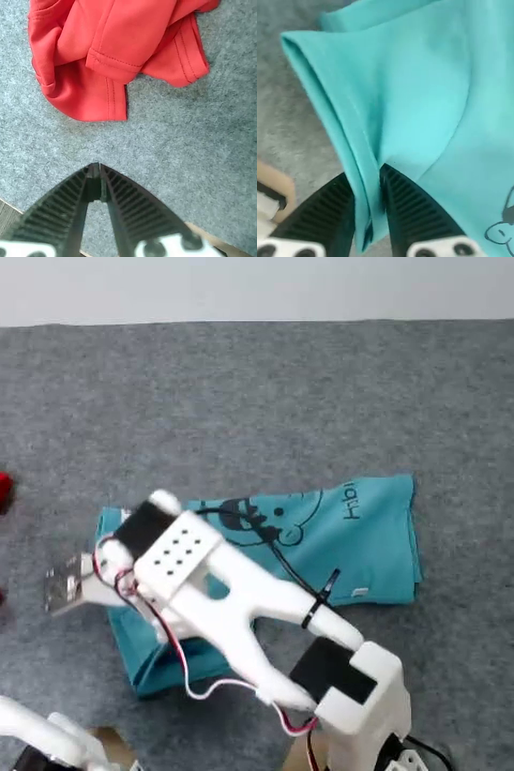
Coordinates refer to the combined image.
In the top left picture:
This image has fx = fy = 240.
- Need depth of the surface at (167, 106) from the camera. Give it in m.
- 0.235 meters
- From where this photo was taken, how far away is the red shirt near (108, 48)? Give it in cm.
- 19.1 centimeters
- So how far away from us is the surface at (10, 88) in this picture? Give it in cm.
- 25.6 centimeters
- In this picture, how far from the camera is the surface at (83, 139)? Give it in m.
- 0.251 meters
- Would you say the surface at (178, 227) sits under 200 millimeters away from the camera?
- Yep
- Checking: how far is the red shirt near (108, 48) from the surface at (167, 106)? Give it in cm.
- 8.1 centimeters
